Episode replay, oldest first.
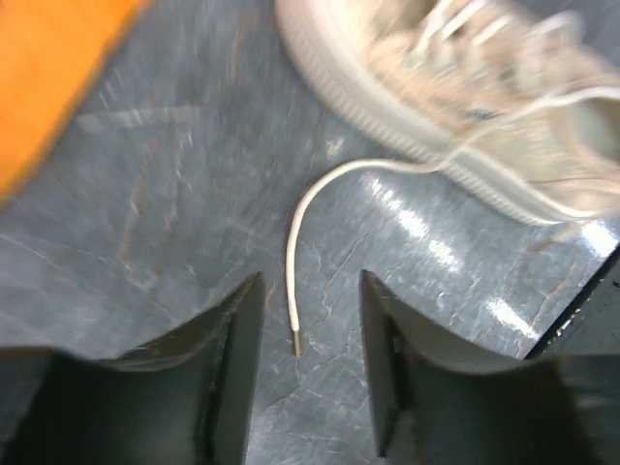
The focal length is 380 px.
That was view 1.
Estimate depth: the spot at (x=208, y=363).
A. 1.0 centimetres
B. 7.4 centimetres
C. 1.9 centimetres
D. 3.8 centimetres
B. 7.4 centimetres
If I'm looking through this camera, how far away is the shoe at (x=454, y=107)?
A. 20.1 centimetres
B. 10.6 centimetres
A. 20.1 centimetres
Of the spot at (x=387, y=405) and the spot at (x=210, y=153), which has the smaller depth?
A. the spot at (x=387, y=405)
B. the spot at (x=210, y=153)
A. the spot at (x=387, y=405)
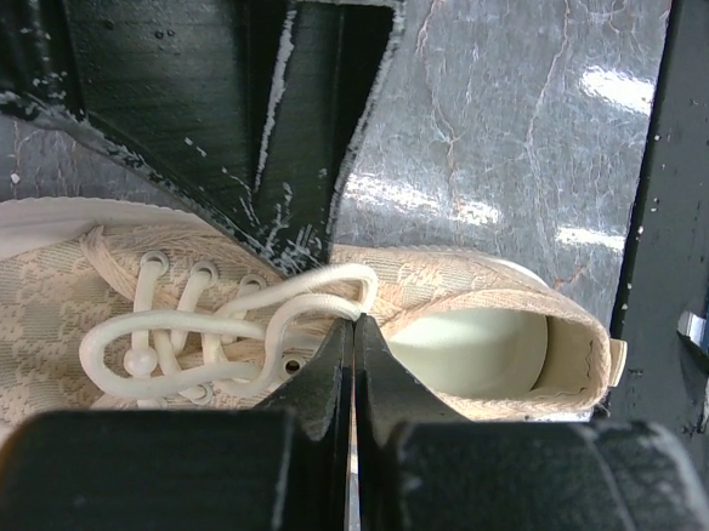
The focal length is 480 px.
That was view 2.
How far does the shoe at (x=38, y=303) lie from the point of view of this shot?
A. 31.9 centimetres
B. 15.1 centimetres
B. 15.1 centimetres
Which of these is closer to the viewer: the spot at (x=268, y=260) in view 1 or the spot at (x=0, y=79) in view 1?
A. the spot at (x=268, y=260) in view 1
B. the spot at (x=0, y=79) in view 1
B. the spot at (x=0, y=79) in view 1
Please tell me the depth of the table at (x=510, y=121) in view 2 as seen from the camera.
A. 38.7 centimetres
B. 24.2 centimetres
B. 24.2 centimetres
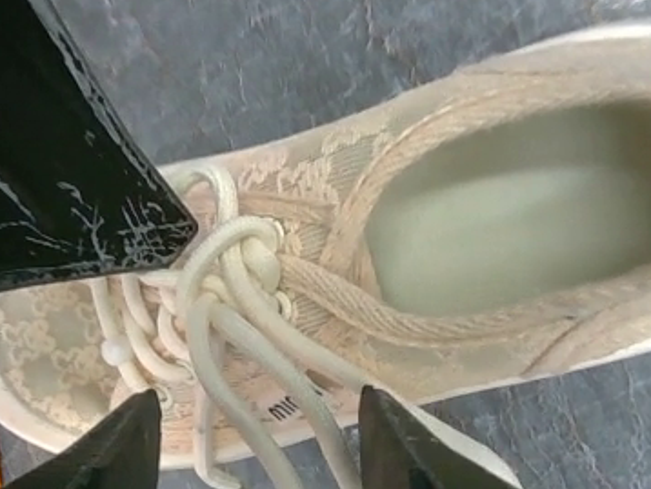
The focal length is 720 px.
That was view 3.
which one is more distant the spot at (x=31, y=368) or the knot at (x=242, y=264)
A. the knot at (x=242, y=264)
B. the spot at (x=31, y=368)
B. the spot at (x=31, y=368)
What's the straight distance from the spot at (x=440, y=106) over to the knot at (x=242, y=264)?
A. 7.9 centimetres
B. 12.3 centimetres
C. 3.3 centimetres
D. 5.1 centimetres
D. 5.1 centimetres
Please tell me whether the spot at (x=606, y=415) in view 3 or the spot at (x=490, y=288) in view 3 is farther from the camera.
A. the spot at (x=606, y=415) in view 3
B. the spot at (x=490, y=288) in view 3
A. the spot at (x=606, y=415) in view 3
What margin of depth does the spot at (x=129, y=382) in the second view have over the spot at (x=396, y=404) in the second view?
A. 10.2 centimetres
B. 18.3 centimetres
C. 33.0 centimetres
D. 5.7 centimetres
D. 5.7 centimetres
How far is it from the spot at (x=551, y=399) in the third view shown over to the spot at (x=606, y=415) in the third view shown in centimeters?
1.5 centimetres
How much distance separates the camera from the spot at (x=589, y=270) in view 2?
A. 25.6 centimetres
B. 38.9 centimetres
A. 25.6 centimetres
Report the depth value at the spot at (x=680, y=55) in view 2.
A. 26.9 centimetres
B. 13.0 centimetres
A. 26.9 centimetres
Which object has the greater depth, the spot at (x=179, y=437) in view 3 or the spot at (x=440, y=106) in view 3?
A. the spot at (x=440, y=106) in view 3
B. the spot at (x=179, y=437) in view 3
B. the spot at (x=179, y=437) in view 3
